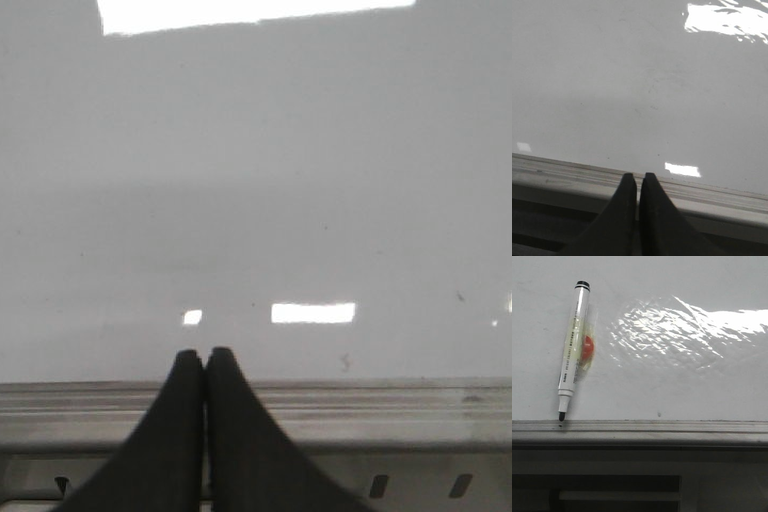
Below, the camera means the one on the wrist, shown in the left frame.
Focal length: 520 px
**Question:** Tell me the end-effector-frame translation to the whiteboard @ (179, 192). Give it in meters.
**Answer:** left 0.008 / up 0.028 / forward 0.065

